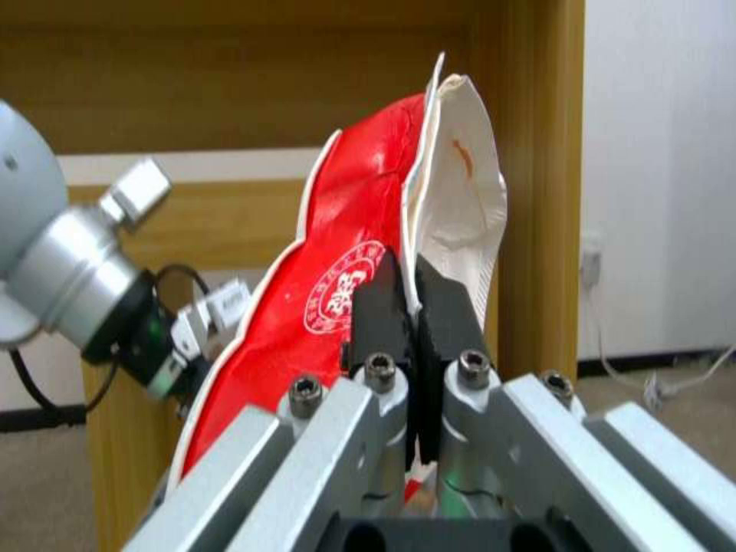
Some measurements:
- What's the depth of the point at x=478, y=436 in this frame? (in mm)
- ~86mm
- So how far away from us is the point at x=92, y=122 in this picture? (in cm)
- ~76.2cm
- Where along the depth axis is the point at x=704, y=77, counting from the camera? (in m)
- ~1.319m
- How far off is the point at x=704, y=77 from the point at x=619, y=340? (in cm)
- ~75.9cm
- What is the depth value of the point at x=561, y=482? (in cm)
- ~6.4cm
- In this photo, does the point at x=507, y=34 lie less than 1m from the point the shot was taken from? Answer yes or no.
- yes
